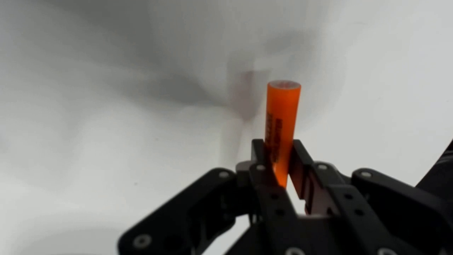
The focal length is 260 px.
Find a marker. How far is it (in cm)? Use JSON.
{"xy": [283, 113], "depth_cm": 14.6}
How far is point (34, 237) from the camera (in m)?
0.238
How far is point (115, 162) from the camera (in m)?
0.205
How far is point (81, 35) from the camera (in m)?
0.144
